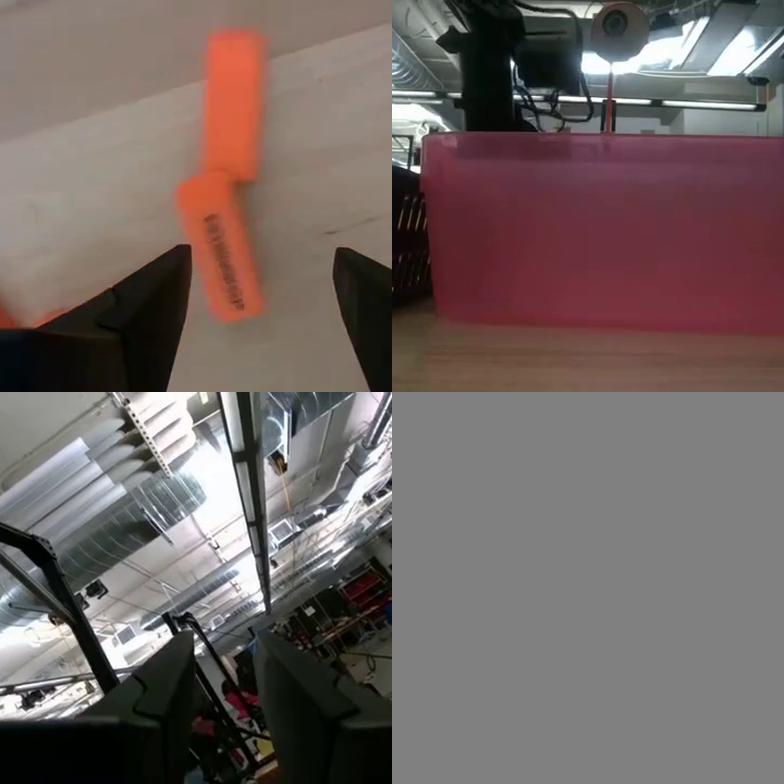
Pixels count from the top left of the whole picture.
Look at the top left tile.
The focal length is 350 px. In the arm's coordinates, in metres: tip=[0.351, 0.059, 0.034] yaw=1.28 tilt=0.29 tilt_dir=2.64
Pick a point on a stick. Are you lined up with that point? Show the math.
Stick: at (222, 259)
Spot straight below the gripper: (251, 245)
Gap right in the image ≈ -0.011 m
Gap up in the image ≈ -0.005 m
Image right, in the arm's axes = (cos(yaw), sin(yaw)) = (cos(1.28), sin(1.28)) = (0.287, 0.958)
Image up, in the arm's axes = (-sin(yaw), cos(yaw)) = (-0.958, 0.287)
Move = gap right × image right + gap up × image up = -0.011 × (0.287, 0.958) + (-0.005) × (-0.958, 0.287) = (0.002, -0.012) m
Target = tip + move = (0.351, 0.059) + (0.002, -0.012) = (0.353, 0.047) m
Length of the move = √(0.002² + (-0.012)²) = 0.012 m
Lined up (within 0.02 m)? 0.012 < 0.02, so yes
